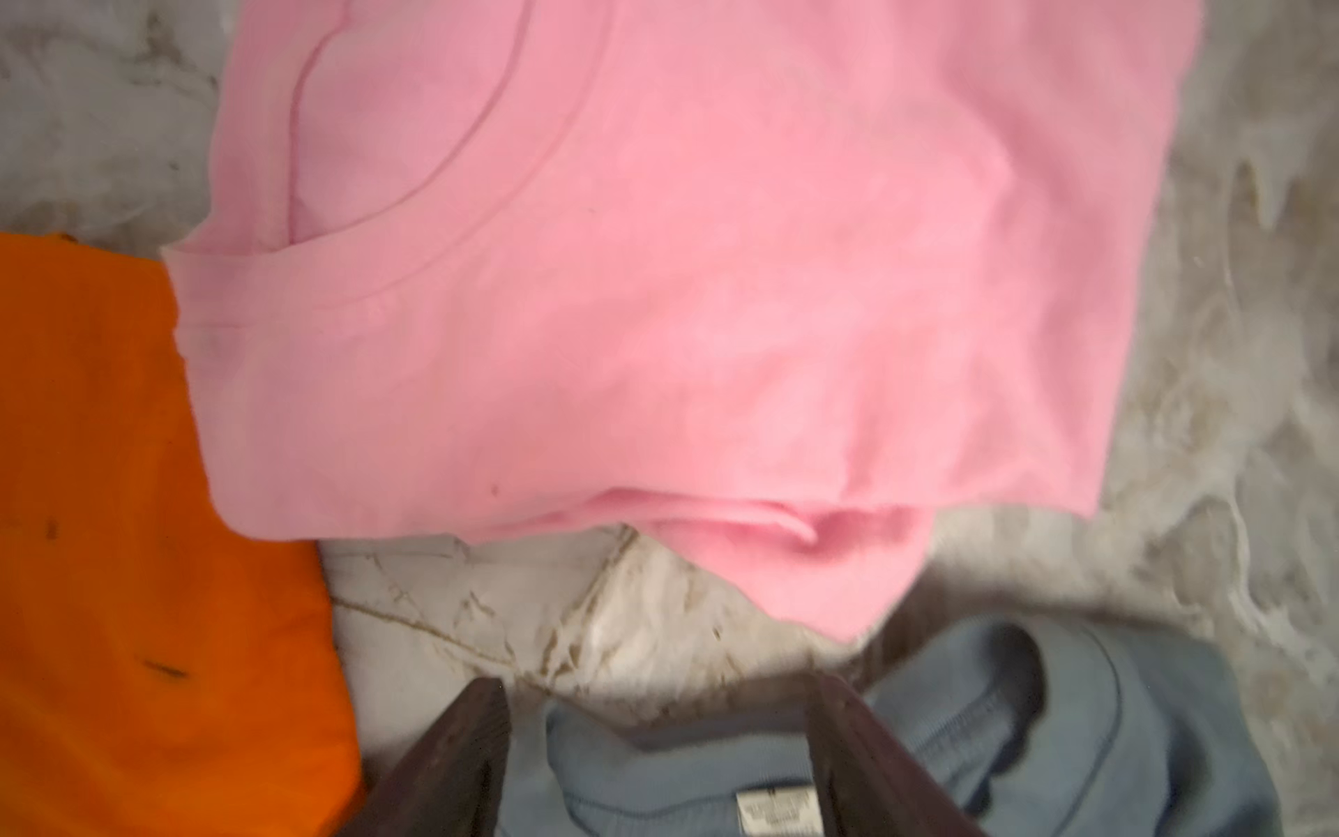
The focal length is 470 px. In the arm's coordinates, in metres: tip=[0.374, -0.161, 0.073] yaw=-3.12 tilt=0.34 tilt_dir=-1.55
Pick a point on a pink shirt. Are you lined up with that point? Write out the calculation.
Pink shirt: pixel (653, 291)
Where the gripper would land: (663, 569)
Offset right in the image ≈ -0.002 m
Offset up in the image ≈ 0.080 m
Image right, in the arm's axes = (cos(yaw), sin(yaw)) = (cos(-3.12), sin(-3.12)) = (-1.000, -0.022)
Image up, in the arm's axes = (-sin(yaw), cos(yaw)) = (0.022, -1.000)
Move = offset right × image right + offset up × image up = -0.002 × (-1.000, -0.022) + 0.080 × (0.022, -1.000) = (0.004, -0.080) m
New position = tip + move = (0.374, -0.161) + (0.004, -0.080) = (0.378, -0.241) m
Length of the move = √(0.004² + (-0.080)²) = 0.080 m
Lined up (within 0.02 m)? 0.080 ≥ 0.02, so no
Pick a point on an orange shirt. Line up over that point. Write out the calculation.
Orange shirt: pixel (109, 506)
Where the gripper would land: (663, 569)
Offset right in the image ≈ -0.156 m
Offset up in the image ≈ 0.026 m
Image right, in the arm's axes = (cos(yaw), sin(yaw)) = (cos(-3.12), sin(-3.12)) = (-1.000, -0.022)
Image up, in the arm's axes = (-sin(yaw), cos(yaw)) = (0.022, -1.000)
Move = offset right × image right + offset up × image up = -0.156 × (-1.000, -0.022) + 0.026 × (0.022, -1.000) = (0.157, -0.023) m
New position = tip + move = (0.374, -0.161) + (0.157, -0.023) = (0.531, -0.184) m
Length of the move = √(0.157² + (-0.023)²) = 0.159 m
Already lined up (within 0.02 m)? 0.159 ≥ 0.02, so no
